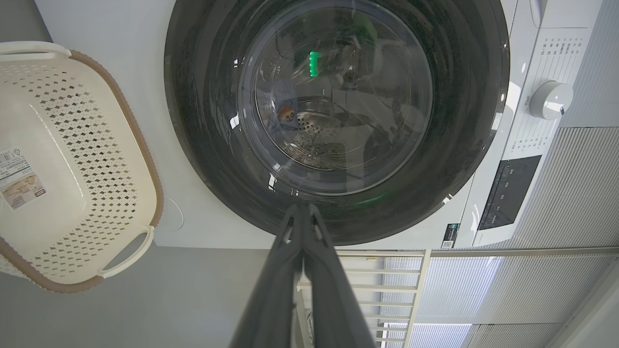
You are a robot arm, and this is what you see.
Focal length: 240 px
Query: camera to pixel x=216, y=172 distance pls
Result: 38.1cm.
Query: Which of pixel x=404, y=71 and pixel x=202, y=297 is the camera farther from?
Result: Pixel x=202, y=297.
Query: If I drew a straight line from pixel x=346, y=130 to pixel x=82, y=195, how long would it be?
Result: 47.3cm.
Query: I'm wondering how far pixel x=202, y=297 is from pixel x=216, y=172.
Result: 59.0cm.
Query: How far does pixel x=346, y=130 lie from the point of view of this shot?
Result: 38.2cm.
Query: Where along the depth axis is pixel x=105, y=205, counting from the camera?
Result: 41.3cm.
